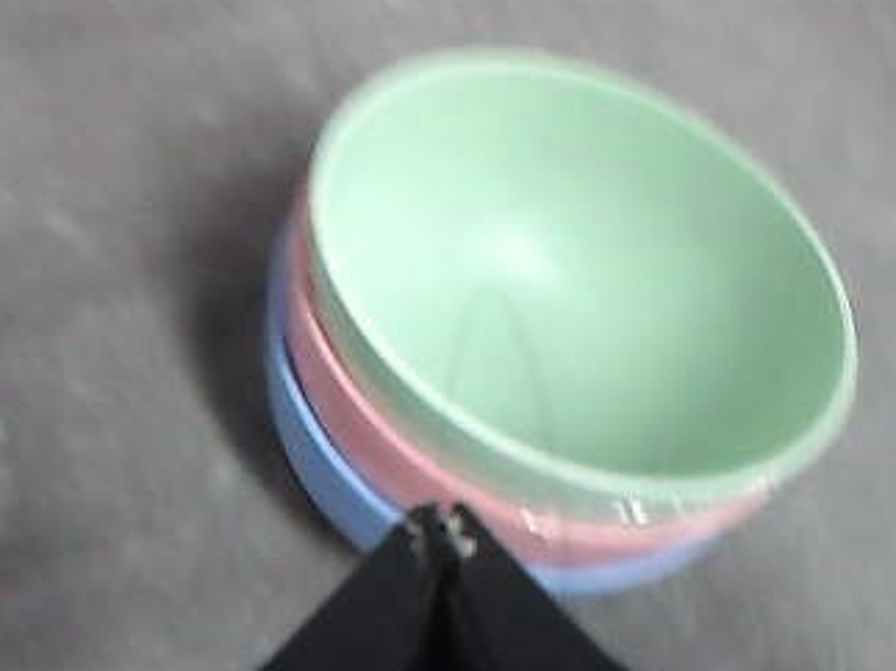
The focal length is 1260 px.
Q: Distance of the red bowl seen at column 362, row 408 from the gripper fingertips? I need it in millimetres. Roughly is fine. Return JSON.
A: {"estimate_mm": 171}
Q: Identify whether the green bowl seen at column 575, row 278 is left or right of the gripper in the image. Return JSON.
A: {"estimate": "right"}
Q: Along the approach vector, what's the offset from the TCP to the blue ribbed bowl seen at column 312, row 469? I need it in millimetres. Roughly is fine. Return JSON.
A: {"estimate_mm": 180}
